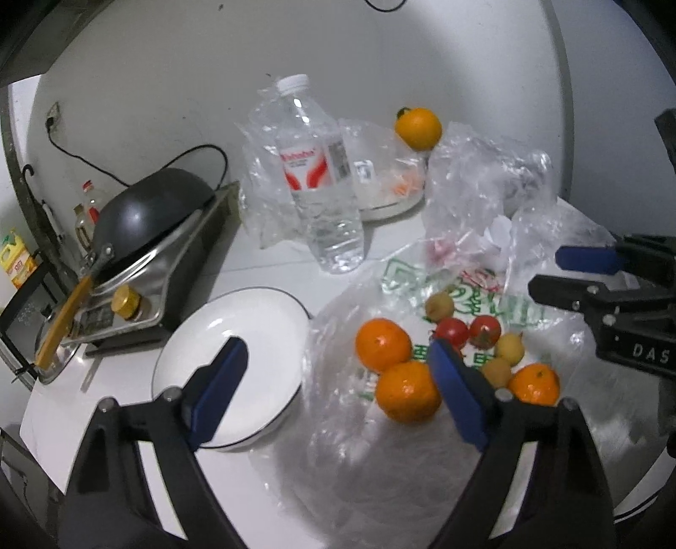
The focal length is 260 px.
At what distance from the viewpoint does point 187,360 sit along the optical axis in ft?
0.781

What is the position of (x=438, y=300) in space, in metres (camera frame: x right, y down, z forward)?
(0.089, 0.024, 0.212)

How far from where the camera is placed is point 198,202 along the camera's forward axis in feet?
1.370

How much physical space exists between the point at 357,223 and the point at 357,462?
0.241 metres

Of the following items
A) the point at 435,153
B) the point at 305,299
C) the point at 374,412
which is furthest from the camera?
the point at 305,299

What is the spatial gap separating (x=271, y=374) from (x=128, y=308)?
18.7 centimetres

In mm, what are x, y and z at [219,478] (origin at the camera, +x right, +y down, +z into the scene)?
(-93, 164, 141)

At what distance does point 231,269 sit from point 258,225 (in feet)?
0.273

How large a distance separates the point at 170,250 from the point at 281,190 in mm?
182

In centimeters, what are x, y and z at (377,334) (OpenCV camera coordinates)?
(2.9, 4.4, 18.0)

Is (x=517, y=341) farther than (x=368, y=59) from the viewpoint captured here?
No

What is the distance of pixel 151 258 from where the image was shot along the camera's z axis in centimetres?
31.2

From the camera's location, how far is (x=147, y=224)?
0.338m

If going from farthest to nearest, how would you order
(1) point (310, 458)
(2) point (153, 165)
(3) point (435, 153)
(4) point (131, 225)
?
(2) point (153, 165)
(4) point (131, 225)
(3) point (435, 153)
(1) point (310, 458)

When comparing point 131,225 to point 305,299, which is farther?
point 131,225

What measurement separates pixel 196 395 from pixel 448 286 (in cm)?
23.4

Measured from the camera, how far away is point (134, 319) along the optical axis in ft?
0.759

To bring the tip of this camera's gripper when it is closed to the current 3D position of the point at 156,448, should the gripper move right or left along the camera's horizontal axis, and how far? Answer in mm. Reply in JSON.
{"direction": "left", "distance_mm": 45}

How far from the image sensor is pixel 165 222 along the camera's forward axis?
1.174 feet

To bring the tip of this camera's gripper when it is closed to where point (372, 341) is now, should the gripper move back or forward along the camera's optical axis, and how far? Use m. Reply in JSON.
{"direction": "forward", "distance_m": 0.048}

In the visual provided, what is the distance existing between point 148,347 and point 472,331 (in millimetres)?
394

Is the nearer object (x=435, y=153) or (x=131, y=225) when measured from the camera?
(x=435, y=153)

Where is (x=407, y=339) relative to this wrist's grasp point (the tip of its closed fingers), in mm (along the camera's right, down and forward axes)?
(53, 14, 51)

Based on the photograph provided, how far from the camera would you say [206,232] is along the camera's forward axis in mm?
410

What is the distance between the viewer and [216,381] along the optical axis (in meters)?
0.075

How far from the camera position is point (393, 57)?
1.382 feet

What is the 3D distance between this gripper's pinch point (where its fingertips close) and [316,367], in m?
0.044
